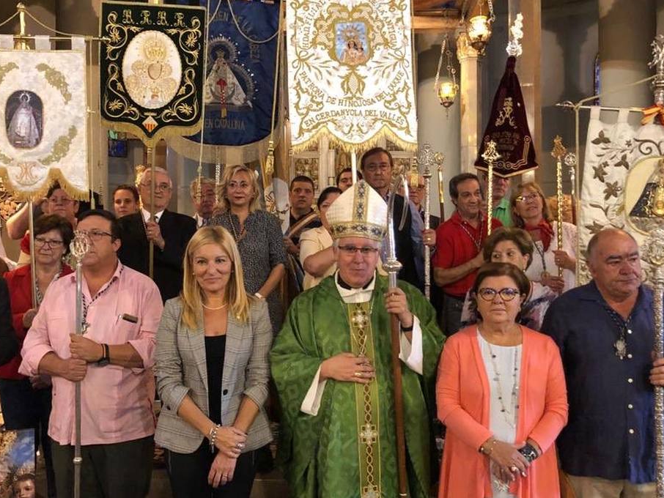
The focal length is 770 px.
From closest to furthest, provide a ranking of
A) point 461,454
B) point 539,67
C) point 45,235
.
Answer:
point 461,454
point 45,235
point 539,67

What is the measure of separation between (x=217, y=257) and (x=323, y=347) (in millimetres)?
664

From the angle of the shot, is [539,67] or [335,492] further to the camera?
[539,67]

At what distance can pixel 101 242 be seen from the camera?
12.4 ft

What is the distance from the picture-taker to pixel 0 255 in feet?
17.8

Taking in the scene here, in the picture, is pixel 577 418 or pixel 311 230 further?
pixel 311 230

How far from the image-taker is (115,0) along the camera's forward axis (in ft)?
16.7

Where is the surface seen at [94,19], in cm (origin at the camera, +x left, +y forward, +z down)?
(339, 1101, -328)

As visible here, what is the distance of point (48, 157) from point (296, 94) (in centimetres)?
154

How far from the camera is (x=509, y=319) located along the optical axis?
11.0 ft

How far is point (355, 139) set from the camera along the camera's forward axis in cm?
477

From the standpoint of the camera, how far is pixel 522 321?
3978 mm

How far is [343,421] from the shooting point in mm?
3557

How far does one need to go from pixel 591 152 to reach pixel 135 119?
2850 mm

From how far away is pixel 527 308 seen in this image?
13.5ft

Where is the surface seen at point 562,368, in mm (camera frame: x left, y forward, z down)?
(-1020, 3409, 527)

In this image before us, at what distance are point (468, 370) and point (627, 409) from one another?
79 centimetres

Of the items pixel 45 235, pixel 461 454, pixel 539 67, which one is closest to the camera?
pixel 461 454

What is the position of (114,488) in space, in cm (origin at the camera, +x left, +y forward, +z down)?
(104, 365, 114)

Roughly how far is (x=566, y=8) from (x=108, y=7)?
12206mm

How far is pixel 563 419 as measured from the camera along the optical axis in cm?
330

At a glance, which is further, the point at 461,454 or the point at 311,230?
the point at 311,230

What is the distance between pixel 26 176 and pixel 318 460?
8.13 feet
